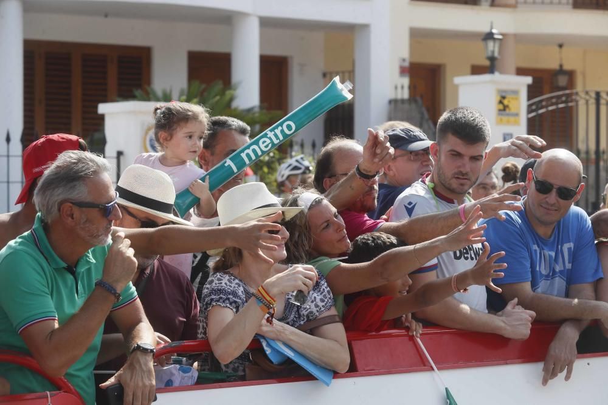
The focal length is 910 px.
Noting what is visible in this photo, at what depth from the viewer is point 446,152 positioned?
4508 mm

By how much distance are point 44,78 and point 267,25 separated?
4111mm

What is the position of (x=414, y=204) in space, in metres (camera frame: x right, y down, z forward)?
(0.54, 0.01, 4.42)

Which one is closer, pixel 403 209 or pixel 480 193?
pixel 403 209

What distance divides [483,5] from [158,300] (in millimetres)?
15129

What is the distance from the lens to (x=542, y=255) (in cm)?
453

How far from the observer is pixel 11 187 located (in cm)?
1299

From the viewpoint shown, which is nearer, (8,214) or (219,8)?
(8,214)

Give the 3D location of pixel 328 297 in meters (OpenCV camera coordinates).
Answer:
(0.10, 0.40, 3.85)

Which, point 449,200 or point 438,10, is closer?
point 449,200

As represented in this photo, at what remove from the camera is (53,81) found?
53.6 feet

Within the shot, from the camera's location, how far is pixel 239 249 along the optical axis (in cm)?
381

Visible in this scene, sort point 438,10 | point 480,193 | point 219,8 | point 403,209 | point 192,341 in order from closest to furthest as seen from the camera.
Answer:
point 192,341 < point 403,209 < point 480,193 < point 219,8 < point 438,10

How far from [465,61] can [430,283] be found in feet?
54.5

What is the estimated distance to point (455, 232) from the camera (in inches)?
147

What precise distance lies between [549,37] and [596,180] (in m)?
6.25

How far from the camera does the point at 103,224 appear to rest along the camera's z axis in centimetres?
329

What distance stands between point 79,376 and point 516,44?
18037 millimetres

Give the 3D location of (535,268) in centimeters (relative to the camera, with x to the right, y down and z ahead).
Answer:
(114, 32, 451)

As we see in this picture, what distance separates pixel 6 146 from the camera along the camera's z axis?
43.4ft

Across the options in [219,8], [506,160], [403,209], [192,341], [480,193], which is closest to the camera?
[192,341]

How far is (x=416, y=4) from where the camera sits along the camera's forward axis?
57.2 ft

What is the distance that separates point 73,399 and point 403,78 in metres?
14.7
